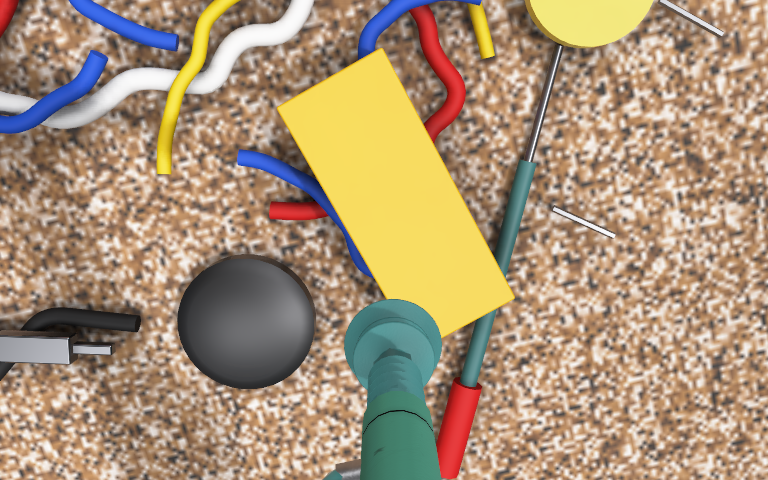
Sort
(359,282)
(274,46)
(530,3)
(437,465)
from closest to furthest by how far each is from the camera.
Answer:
(437,465), (530,3), (274,46), (359,282)

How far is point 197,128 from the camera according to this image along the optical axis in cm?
59.7

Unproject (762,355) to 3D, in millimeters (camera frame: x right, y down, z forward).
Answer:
(354, 108, 635)

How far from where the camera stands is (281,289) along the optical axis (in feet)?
1.96

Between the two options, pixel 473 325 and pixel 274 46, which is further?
pixel 473 325

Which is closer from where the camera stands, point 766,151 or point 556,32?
point 556,32

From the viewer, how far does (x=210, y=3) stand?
0.58 m

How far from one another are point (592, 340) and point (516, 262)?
10.5 cm

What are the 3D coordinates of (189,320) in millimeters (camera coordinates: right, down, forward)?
(-173, 72, 605)

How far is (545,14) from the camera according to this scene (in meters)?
0.54

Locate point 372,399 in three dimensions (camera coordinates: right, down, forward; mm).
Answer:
(-3, 43, 182)

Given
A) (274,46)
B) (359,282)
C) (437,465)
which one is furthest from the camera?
(359,282)

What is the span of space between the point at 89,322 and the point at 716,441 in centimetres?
60.0

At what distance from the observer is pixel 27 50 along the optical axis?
1.918 feet

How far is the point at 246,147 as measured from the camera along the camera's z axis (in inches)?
23.61

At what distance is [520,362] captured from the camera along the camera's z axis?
2.093 ft

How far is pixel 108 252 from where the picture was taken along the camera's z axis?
0.62 meters

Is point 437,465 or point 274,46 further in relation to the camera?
point 274,46

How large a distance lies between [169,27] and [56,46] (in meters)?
0.10

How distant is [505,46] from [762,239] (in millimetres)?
292

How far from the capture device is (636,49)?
58.1cm

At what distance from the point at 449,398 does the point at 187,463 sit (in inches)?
10.39

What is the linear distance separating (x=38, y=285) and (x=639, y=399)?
57.2 centimetres
